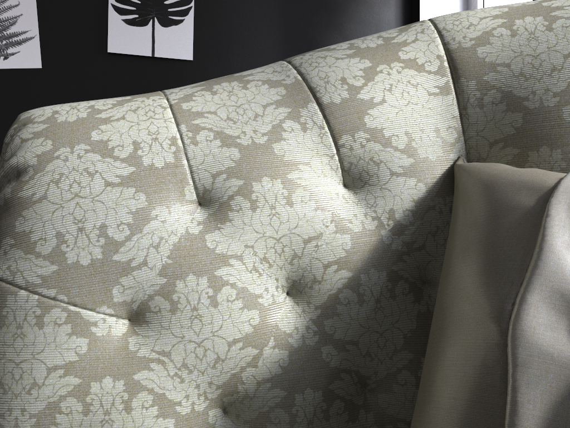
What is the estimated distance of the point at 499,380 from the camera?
0.43 meters

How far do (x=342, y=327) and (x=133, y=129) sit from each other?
40 cm

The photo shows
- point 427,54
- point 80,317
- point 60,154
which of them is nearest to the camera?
point 80,317

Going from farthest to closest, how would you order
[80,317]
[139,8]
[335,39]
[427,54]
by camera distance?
[335,39], [139,8], [427,54], [80,317]

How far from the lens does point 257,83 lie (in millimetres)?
789

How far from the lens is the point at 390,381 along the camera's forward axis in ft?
2.29

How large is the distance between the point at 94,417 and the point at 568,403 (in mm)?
508

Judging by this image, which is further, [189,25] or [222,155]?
[189,25]

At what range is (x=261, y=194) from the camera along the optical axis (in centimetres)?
68

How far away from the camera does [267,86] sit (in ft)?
2.56

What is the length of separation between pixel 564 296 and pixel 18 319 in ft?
1.96

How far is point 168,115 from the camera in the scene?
2.36 feet

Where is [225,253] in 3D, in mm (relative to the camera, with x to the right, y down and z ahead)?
(-79, 39, 659)

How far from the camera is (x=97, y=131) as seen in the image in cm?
68

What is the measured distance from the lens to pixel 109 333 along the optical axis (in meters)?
0.62

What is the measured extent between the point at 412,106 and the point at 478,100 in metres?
0.10

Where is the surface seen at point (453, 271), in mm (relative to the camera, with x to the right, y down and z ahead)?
(193, 55, 563)

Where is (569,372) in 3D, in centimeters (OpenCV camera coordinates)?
(23, 12, 40)

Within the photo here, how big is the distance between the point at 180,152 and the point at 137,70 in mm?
1935

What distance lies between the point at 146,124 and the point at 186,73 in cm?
190

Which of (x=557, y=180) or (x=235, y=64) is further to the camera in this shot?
(x=235, y=64)

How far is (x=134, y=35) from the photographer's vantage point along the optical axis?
2.39 m

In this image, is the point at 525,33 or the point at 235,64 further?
the point at 235,64
